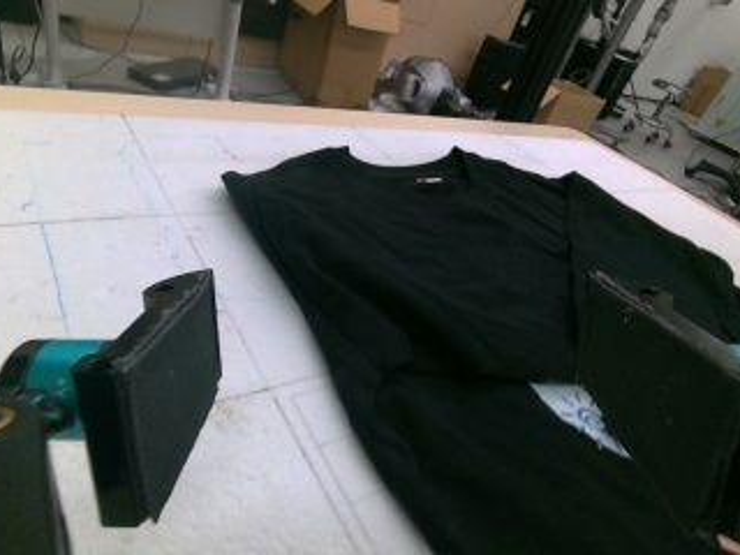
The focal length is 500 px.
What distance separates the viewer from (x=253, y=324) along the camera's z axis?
0.225 meters

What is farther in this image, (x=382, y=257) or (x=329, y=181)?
(x=329, y=181)

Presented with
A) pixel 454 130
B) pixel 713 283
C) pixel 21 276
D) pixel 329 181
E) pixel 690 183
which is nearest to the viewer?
pixel 21 276

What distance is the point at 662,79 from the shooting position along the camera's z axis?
400.3 centimetres

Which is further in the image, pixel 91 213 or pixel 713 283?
pixel 713 283

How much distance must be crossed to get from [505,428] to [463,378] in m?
0.029

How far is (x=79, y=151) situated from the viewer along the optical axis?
0.297 metres

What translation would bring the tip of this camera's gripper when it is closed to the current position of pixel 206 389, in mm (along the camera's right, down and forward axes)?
(-35, 13, -23)

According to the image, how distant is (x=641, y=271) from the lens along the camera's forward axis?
38.5cm

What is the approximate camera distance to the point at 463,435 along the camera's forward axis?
20.0 centimetres

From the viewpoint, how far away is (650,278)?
0.381m

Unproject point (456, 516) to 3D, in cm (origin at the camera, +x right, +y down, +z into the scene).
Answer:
(3.0, 8.3, 17.4)

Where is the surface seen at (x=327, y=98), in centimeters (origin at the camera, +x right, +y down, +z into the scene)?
(-20.4, -84.1, 234.7)

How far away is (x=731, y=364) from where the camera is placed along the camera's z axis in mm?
69

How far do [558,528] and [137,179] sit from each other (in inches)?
10.89

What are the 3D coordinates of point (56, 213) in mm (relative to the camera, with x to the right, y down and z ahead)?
(-158, -32, 245)

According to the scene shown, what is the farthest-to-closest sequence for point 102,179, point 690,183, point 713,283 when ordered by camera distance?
point 690,183 > point 713,283 > point 102,179

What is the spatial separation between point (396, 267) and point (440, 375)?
0.230ft

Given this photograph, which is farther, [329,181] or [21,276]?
[329,181]

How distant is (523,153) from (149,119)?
0.384 metres

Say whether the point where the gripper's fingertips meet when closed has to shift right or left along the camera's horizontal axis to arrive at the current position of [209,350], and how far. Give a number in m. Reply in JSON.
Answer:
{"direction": "left", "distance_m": 0.035}

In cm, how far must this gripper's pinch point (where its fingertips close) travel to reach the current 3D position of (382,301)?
12.2

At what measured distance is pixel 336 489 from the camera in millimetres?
173

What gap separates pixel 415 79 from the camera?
98.43 inches

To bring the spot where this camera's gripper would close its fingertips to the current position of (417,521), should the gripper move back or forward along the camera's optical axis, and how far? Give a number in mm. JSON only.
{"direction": "forward", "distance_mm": 58}

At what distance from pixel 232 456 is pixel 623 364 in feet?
0.435

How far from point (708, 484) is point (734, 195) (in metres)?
3.881
